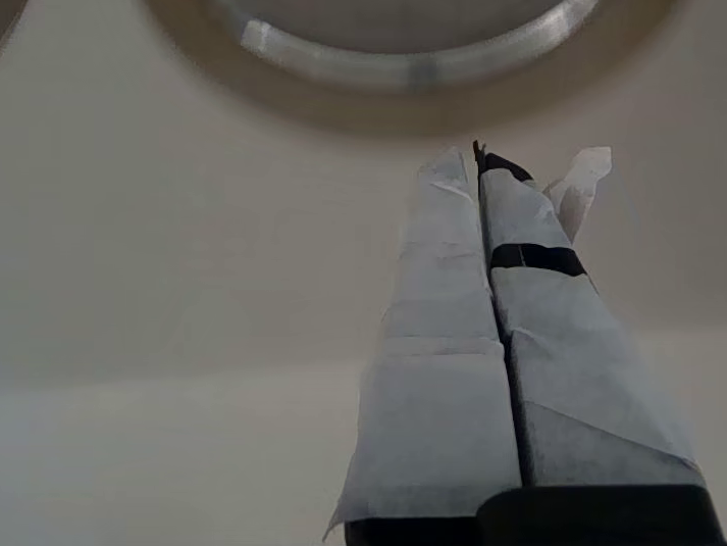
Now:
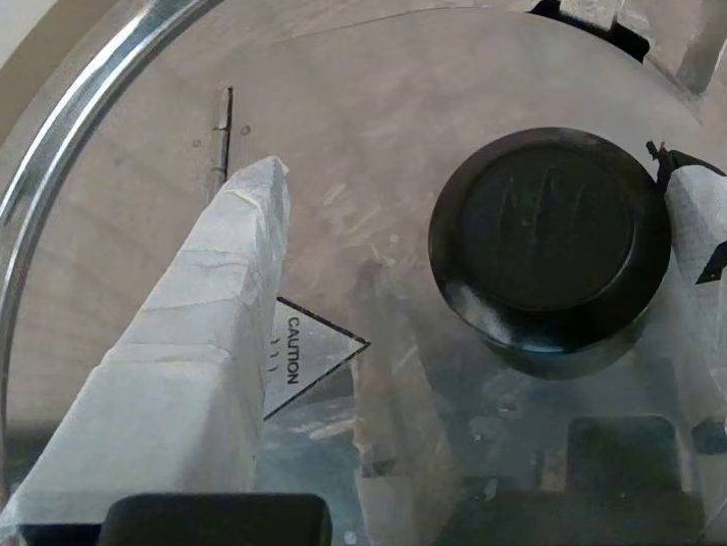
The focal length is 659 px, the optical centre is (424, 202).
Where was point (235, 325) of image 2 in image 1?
on the gripper
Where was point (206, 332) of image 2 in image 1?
on the gripper
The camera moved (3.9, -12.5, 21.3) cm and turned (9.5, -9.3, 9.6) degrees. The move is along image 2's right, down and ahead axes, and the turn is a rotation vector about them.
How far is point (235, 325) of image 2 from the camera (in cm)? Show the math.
Same point in image 1: it moves with the camera, so can't triangulate
Estimated depth ≈ 8.6 cm
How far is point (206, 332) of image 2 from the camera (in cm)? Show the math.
Same point in image 1: it moves with the camera, so can't triangulate
Estimated depth ≈ 8.4 cm
